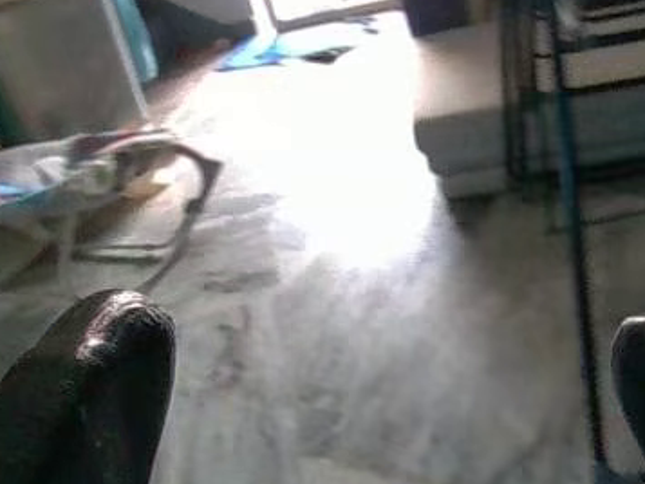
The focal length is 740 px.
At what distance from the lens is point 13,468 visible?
60mm

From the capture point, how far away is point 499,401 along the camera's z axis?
101.5 centimetres

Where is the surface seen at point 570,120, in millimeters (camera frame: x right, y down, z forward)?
(262, -128, 769)

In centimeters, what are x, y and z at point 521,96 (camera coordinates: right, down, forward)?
(33.5, -24.4, 123.4)

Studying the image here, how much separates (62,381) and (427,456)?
95.1 cm

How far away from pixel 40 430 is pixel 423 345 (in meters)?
1.12

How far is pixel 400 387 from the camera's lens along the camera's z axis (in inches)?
42.87

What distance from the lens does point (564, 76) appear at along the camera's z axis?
758mm

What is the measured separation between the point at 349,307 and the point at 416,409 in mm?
286

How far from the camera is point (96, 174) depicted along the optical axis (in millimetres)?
1421

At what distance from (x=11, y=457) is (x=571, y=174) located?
0.77 meters

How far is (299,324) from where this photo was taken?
1284 millimetres

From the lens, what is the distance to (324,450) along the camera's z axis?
3.347 feet

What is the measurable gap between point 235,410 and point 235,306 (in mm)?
281

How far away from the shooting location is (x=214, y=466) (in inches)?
41.13

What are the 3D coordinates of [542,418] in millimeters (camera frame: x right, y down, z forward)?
(301, 241, 970)

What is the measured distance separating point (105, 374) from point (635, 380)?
0.07 m

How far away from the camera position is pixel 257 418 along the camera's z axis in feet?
3.63
